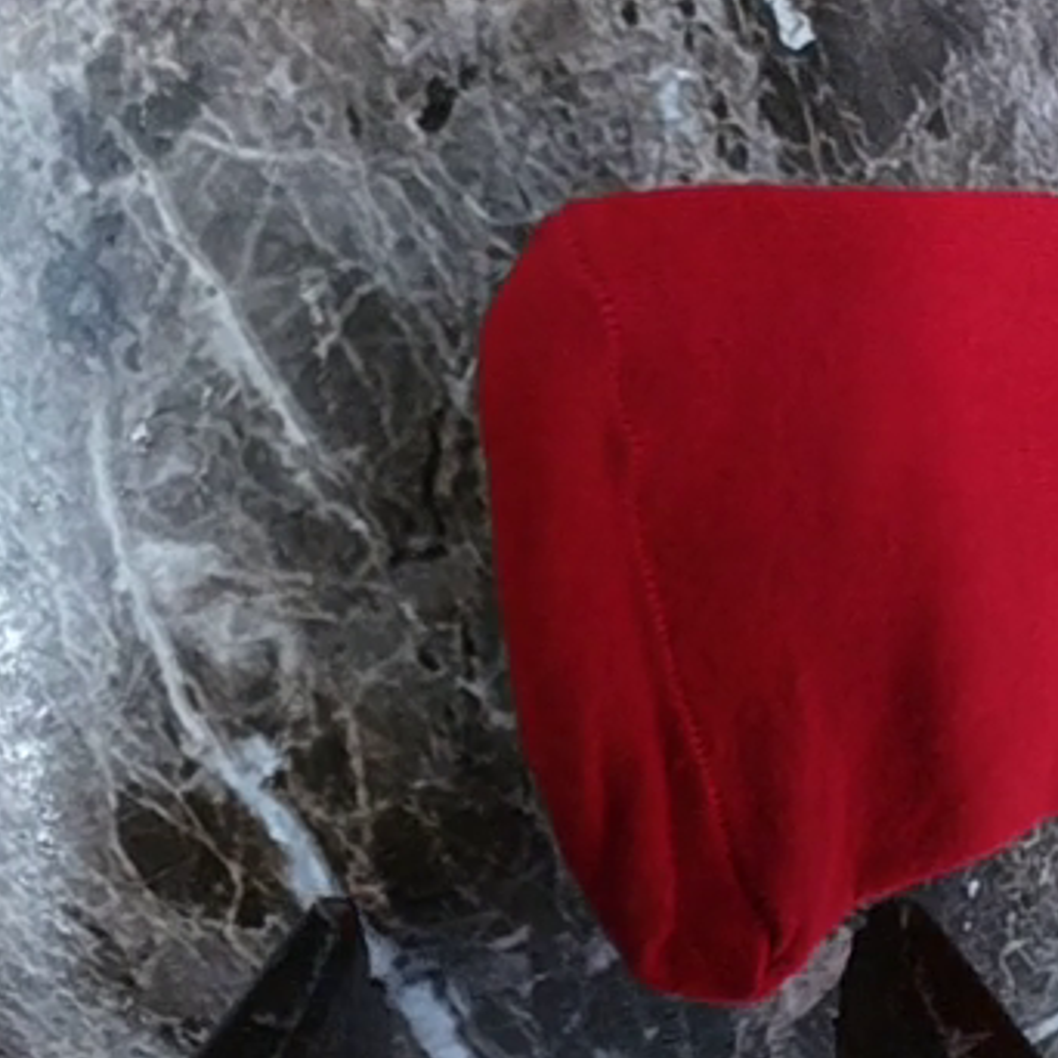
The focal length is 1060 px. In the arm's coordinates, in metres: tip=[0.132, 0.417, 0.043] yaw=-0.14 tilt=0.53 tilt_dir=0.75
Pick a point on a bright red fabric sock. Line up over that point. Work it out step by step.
Bright red fabric sock: at (938, 521)
Where the gripper would land: (513, 812)
Gap right in the picture ≈ 0.045 m
Gap up in the picture ≈ 0.031 m
Picture right, in the arm's axes = (cos(yaw), sin(yaw)) = (cos(-0.14), sin(-0.14)) = (0.990, -0.140)
Picture up, in the arm's axes = (-sin(yaw), cos(yaw)) = (0.140, 0.990)
Move = gap right × picture right + gap up × picture up = 0.045 × (0.990, -0.140) + 0.031 × (0.140, 0.990) = (0.049, 0.024) m
Target = tip + move = (0.132, 0.417) + (0.049, 0.024) = (0.181, 0.441) m
Length of the move = √(0.049² + 0.024²) = 0.055 m
Already lined up (within 0.02 m)? 0.055 ≥ 0.02, so no
